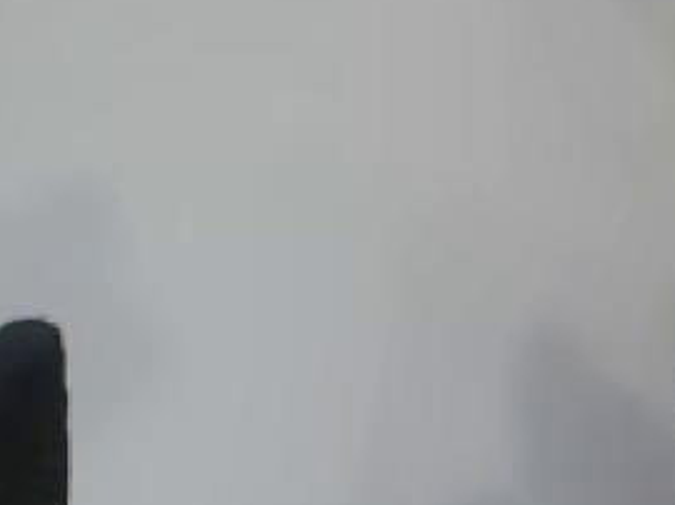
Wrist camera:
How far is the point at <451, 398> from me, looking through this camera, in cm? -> Depth: 33.7cm.
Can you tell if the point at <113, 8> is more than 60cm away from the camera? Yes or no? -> no
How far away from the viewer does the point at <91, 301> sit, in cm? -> The camera is 34.4cm from the point at <91, 301>.
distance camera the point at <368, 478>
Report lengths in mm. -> Estimated at 327mm.
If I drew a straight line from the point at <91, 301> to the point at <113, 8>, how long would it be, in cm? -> Just about 10.1cm.
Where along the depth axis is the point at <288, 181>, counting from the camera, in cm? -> Roughly 36.4cm from the viewpoint.
